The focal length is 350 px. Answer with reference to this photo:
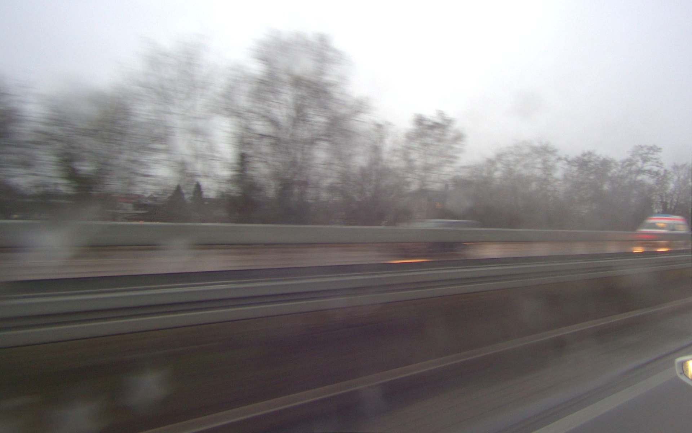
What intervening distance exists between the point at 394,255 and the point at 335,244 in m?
1.03

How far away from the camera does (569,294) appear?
21.9ft

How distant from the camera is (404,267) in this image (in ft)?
16.0

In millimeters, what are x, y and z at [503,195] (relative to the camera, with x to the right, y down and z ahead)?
(14274, -2090, 32780)

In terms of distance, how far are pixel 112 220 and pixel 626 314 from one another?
1927 centimetres

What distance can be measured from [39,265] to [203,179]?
788 inches

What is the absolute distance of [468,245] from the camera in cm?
514

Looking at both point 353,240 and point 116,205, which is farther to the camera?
point 116,205

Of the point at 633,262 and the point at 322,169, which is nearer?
the point at 633,262

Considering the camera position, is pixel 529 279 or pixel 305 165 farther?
pixel 305 165

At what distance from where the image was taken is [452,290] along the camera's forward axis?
4530 mm

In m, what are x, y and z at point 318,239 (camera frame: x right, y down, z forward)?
(-0.32, 0.21, 3.79)

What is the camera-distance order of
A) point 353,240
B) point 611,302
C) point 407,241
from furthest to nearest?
point 611,302
point 407,241
point 353,240

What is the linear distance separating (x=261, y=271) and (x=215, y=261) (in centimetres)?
82

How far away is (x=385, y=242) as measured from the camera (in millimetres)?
4311

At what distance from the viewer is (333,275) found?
13.6ft

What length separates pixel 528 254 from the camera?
6.91 metres

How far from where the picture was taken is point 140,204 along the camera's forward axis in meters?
19.6

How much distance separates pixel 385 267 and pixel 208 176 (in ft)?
67.9

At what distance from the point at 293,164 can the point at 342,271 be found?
19.3 meters

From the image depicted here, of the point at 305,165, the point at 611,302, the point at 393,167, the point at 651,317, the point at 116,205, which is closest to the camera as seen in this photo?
the point at 651,317

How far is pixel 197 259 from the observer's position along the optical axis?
10.8ft

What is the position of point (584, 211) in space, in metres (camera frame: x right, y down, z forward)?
(27.72, -0.84, 41.73)
